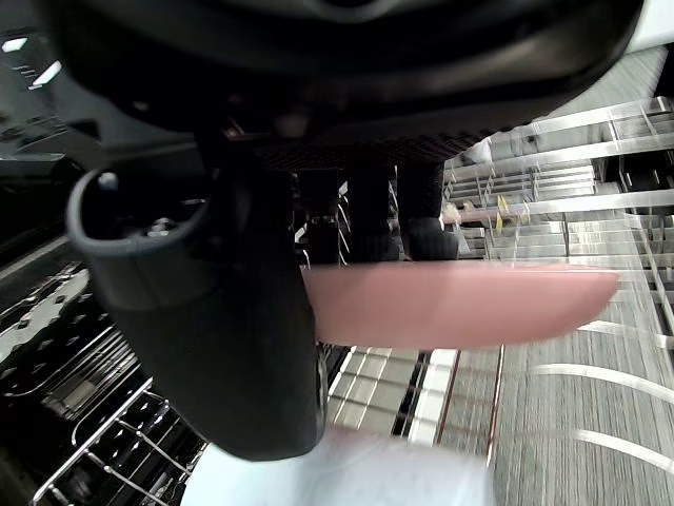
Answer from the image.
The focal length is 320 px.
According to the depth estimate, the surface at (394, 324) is 86 mm from the camera.
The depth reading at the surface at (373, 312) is 85 mm.
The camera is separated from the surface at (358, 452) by 124 mm.
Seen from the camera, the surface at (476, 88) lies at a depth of 54 mm.
